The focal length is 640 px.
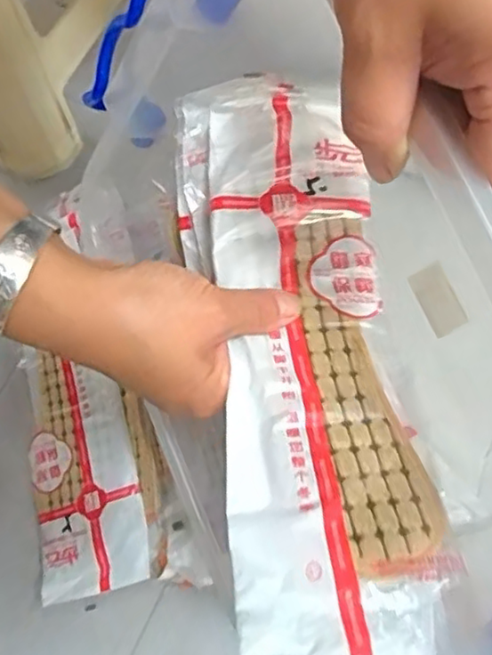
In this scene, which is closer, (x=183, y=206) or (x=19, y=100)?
(x=183, y=206)

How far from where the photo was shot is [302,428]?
11.65 inches

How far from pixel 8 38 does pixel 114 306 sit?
0.342 m

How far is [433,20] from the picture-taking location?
168mm

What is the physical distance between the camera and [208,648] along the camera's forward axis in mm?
508

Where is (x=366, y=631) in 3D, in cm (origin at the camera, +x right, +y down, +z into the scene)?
(4.5, 11.2, 24.0)

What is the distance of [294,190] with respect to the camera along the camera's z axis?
353mm

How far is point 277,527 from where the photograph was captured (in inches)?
10.53

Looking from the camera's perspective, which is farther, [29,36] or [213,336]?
[29,36]

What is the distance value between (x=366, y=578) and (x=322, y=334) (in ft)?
0.405

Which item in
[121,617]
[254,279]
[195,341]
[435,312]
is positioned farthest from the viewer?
[121,617]

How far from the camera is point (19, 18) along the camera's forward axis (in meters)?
0.503

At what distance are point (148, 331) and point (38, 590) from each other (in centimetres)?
35.0

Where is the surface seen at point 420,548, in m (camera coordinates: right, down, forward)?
(0.071, 0.090, 0.263)

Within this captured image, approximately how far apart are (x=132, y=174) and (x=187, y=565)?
31.4 centimetres

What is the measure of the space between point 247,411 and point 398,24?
0.184 m

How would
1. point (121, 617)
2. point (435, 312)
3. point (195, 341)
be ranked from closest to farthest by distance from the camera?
point (195, 341) → point (435, 312) → point (121, 617)

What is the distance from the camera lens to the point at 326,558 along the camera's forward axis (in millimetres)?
256

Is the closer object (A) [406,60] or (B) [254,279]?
(A) [406,60]

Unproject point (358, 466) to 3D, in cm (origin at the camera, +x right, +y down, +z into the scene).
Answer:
(5.0, 6.2, 28.8)

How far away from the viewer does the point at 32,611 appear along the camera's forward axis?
0.525 m

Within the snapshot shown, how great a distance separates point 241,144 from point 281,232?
0.175 feet

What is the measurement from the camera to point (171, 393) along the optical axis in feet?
0.959
